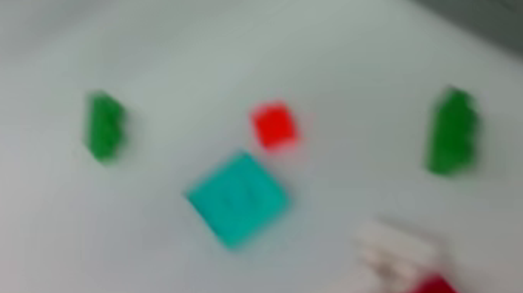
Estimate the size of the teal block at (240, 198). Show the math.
True size ≈ 3.2 cm
Edge pixels: (207, 224), (271, 176)
Size in pixels = √((271 - 207)² + (224 - 176)²) = 80 px
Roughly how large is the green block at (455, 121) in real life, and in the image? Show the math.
True size ≈ 3.4 cm
Edge pixels: (450, 174), (458, 90)
Size in pixels = √((458 - 450)² + (174 - 90)²) = 84 px
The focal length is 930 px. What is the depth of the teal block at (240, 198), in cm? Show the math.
Distance from the camera = focal length · true size / size in pixels = 930 · 3.2 / 80 = 37.2 cm
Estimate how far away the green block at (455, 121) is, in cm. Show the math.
Distance from the camera = focal length · true size / size in pixels = 930 · 3.4 / 84 = 37.6 cm
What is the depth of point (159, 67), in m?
0.47
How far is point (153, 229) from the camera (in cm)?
39.7
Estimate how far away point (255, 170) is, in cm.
38.4
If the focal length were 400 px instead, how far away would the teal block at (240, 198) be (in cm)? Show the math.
Distance from the camera = focal length · true size / size in pixels = 400 · 3.2 / 80 = 16.0 cm
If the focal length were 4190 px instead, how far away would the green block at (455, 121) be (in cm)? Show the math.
Distance from the camera = focal length · true size / size in pixels = 4190 · 3.4 / 84 = 169.6 cm
